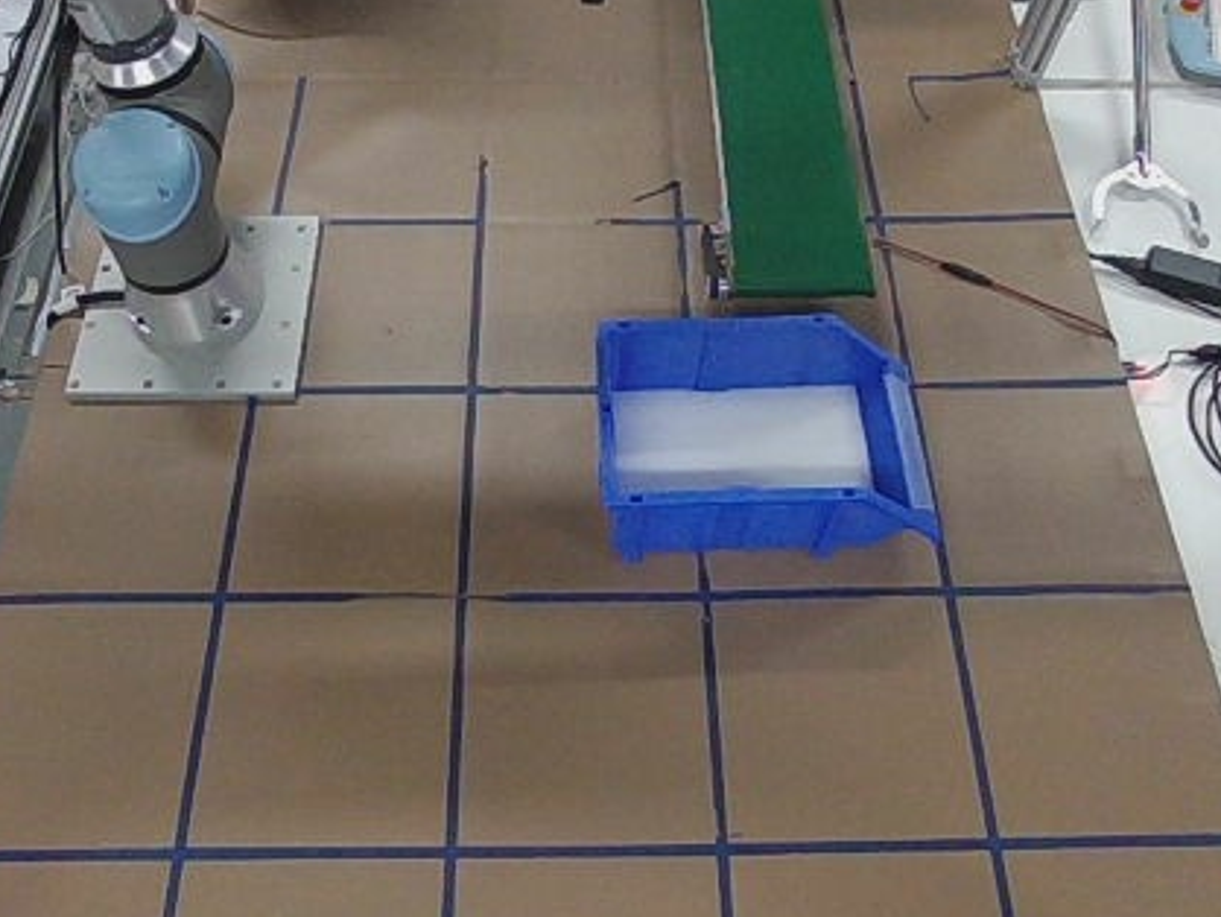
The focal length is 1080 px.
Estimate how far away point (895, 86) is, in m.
1.406
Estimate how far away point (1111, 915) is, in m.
0.912
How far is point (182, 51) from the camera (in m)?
1.072
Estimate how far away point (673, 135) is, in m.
1.361
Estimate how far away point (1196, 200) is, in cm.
139.9
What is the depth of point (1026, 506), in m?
1.105
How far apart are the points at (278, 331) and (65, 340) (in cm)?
24.2
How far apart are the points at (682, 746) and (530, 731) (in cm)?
14.0
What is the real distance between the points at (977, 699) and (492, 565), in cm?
47.9
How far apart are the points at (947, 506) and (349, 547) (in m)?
0.611
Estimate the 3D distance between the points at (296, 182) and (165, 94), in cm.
26.2
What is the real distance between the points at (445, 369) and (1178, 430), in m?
0.838
